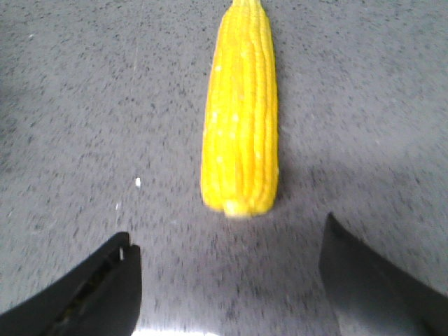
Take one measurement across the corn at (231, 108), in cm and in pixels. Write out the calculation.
Actual span ≈ 5.0 cm
Opposite edges: (206, 108), (278, 108)
Apparent span = 278 - 206 = 72 px
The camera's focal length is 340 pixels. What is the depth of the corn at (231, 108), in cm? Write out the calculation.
Depth = focal length · actual span / apparent span = 340 · 5.0 / 72 = 23.6 cm
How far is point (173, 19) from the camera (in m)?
0.305
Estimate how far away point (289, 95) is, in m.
0.277
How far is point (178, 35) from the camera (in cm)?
30.0
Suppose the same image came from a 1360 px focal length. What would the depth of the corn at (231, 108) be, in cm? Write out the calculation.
Depth = focal length · actual span / apparent span = 1360 · 5.0 / 72 = 94.4 cm
